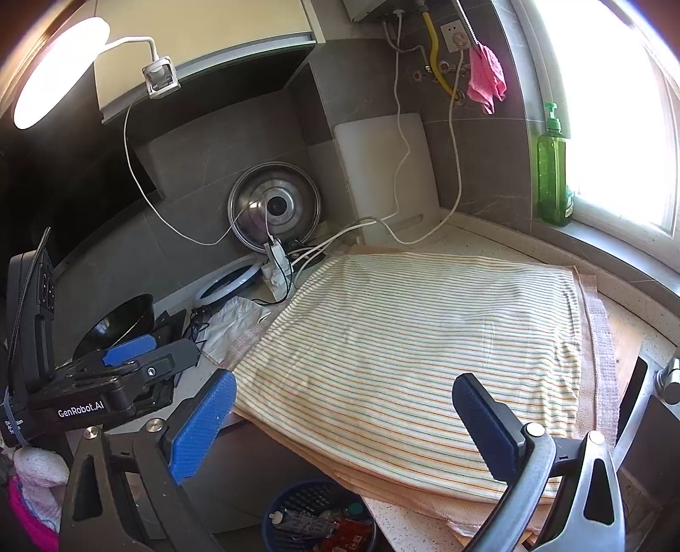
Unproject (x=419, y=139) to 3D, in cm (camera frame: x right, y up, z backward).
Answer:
(22.1, 44.6, -64.0)

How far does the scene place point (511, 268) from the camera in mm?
466

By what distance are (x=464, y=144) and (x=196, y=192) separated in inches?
31.35

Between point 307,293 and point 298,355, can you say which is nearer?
point 298,355

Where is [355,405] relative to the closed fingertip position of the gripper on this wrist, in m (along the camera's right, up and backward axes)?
(0.016, -0.111, -0.193)

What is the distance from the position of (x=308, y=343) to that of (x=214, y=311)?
35.3 centimetres

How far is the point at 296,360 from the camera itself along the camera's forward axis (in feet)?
1.400

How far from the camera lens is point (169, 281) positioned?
2.492 ft

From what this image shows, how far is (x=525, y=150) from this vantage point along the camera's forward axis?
1.328 feet

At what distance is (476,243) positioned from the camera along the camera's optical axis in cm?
62.5

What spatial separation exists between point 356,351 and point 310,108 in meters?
0.646

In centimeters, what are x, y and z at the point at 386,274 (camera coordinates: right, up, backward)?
(9.5, 4.3, -57.1)

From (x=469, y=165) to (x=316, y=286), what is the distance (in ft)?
1.682

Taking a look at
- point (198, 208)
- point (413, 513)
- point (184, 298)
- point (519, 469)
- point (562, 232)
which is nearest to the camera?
point (519, 469)

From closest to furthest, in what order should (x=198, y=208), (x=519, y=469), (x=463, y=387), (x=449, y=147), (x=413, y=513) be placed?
(x=519, y=469), (x=463, y=387), (x=413, y=513), (x=449, y=147), (x=198, y=208)

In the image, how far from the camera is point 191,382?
0.458 meters

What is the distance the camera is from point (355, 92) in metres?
0.533

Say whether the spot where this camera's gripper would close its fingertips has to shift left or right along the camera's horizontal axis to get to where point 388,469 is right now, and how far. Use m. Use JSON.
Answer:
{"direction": "right", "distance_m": 0.049}

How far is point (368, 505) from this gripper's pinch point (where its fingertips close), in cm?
22.4

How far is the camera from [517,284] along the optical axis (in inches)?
16.27

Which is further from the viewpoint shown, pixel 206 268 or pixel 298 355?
pixel 206 268

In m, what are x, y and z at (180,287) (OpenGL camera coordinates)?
(-0.566, 0.022, -0.788)

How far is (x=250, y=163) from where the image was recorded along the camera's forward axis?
0.726m

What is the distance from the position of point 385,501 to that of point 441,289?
14.99 inches

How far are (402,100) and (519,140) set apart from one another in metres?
0.350

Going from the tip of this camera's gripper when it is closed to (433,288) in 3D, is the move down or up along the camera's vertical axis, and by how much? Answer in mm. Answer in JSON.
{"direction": "up", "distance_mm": 46}

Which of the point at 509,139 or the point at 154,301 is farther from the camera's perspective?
the point at 154,301
